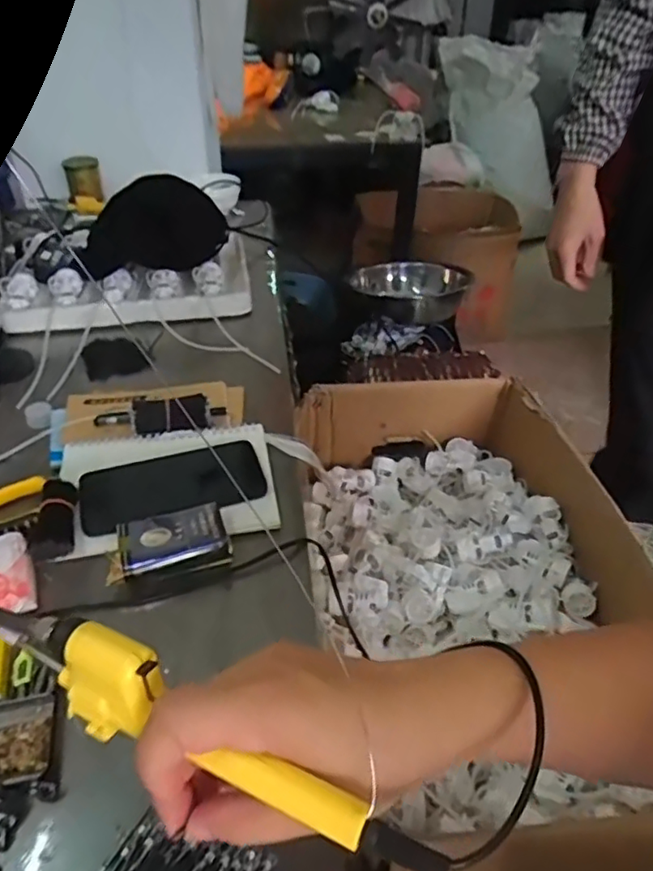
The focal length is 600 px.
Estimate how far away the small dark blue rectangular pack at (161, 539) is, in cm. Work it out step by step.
Edge pixels: (110, 561), (230, 540)
Physical span ~ 10.2 cm
Span in the image = sqrt((230 - 110)**2 + (561 - 540)**2) = 122 px
Distance = focal length * physical span / span in the image = 600 * 10.2 / 122 = 50.2 cm
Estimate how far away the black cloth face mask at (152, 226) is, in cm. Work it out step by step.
Edge pixels: (76, 253), (228, 238)
Physical span ~ 22.2 cm
Span in the image = sqrt((228 - 76)**2 + (253 - 238)**2) = 153 px
Distance = focal length * physical span / span in the image = 600 * 22.2 / 153 = 87.1 cm
